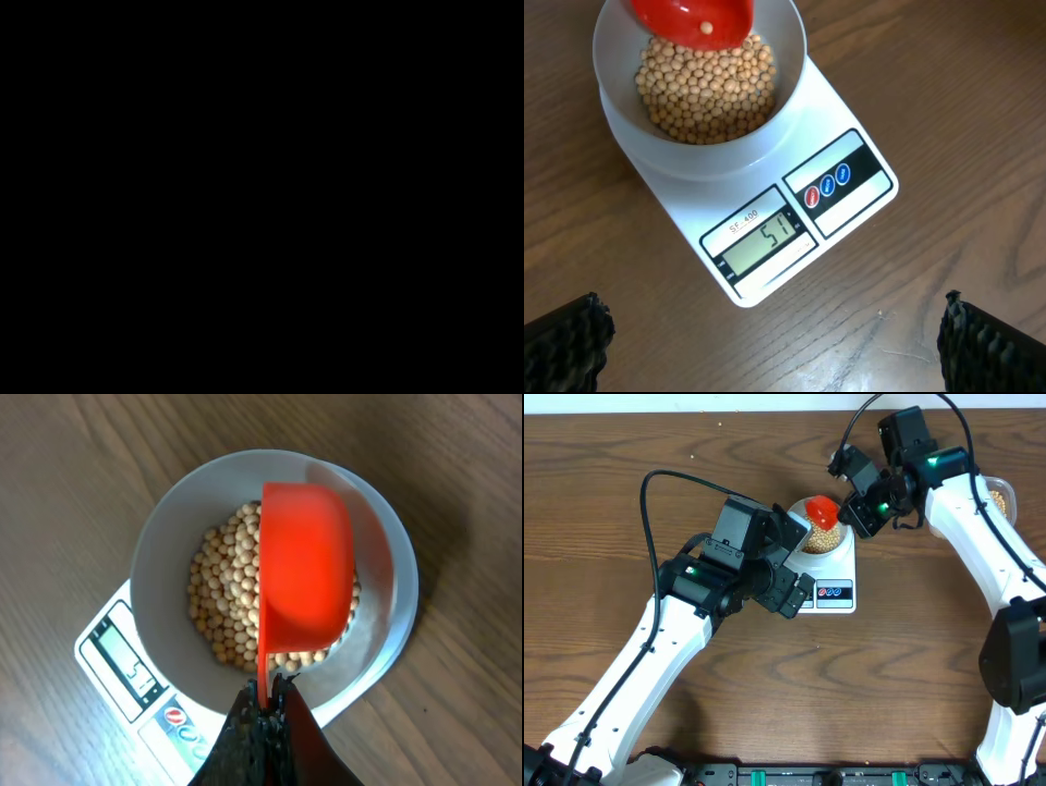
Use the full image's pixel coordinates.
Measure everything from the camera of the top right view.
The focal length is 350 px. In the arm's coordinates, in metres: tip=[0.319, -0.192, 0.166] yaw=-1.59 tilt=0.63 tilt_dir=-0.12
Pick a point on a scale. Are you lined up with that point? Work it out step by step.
Scale: at (754, 234)
Spot straight below the gripper: (759, 282)
Gap right in the image ≈ -0.005 m
Gap up in the image ≈ 0.033 m
Image right, in the arm's axes = (cos(yaw), sin(yaw)) = (cos(-1.59), sin(-1.59)) = (-0.019, -1.000)
Image up, in the arm's axes = (-sin(yaw), cos(yaw)) = (1.000, -0.019)
Move = gap right * image right + gap up * image up = -0.005 * (-0.019, -1.000) + 0.033 * (1.000, -0.019) = (0.033, 0.004) m
Target = tip + move = (0.319, -0.192) + (0.033, 0.004) = (0.352, -0.188) m
Distance to move = sqrt(0.033^2 + 0.004^2) = 0.033 m
Lined up (within 0.02 m)? 0.033 >= 0.02, so no
